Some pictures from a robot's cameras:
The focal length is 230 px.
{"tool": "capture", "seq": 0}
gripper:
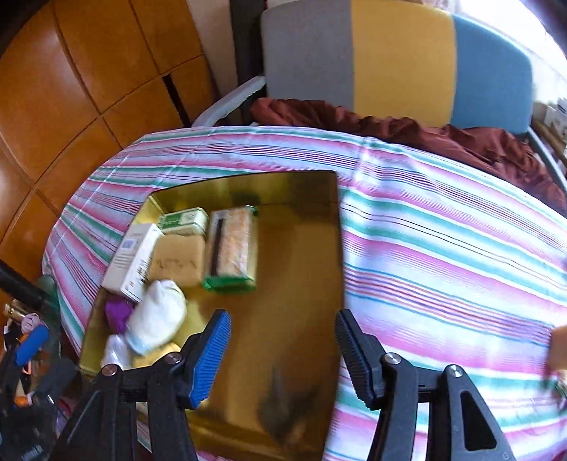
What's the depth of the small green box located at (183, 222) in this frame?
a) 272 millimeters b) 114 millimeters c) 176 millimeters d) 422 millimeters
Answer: a
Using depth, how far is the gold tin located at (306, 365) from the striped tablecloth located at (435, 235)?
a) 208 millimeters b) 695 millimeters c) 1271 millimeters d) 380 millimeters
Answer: a
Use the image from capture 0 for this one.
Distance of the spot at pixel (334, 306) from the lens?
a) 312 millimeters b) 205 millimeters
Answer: b
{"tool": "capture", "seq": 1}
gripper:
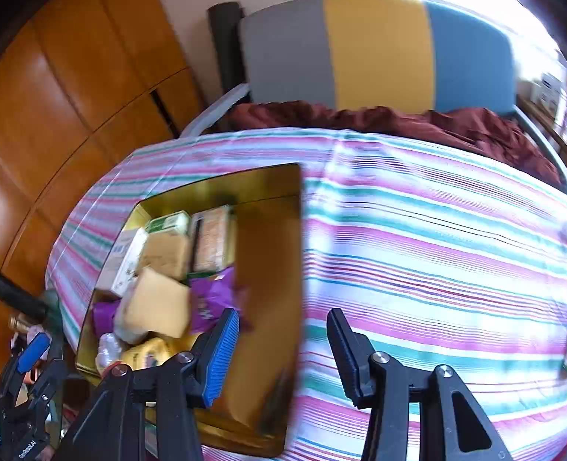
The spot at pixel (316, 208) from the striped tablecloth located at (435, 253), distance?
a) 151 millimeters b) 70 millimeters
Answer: a
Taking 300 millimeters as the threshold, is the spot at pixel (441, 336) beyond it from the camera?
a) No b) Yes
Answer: a
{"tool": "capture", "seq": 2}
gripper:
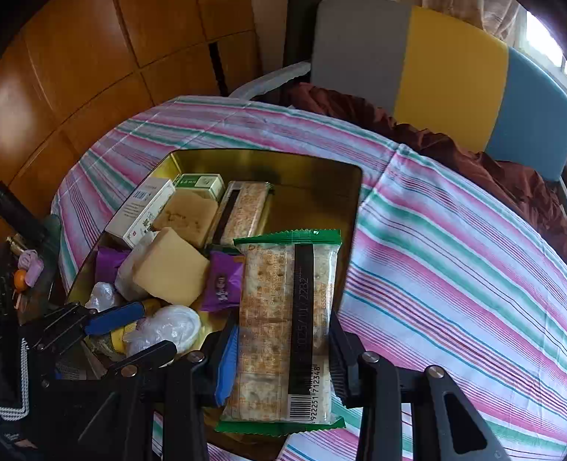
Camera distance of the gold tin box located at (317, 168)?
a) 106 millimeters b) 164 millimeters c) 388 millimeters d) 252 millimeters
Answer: d
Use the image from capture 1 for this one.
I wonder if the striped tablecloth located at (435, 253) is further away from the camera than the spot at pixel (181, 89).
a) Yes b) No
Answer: b
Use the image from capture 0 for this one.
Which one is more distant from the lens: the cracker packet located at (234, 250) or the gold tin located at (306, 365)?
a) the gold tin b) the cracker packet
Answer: b
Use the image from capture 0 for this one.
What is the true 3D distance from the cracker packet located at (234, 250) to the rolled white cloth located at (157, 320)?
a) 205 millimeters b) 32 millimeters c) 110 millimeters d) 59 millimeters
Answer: c
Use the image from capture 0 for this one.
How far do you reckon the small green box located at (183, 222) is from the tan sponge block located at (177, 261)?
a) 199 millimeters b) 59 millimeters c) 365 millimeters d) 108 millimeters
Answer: b
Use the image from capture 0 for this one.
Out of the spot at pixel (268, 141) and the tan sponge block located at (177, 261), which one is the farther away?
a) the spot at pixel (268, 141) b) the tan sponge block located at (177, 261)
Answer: a
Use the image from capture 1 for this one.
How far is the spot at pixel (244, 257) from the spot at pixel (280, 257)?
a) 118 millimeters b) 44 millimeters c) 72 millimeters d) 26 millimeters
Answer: b
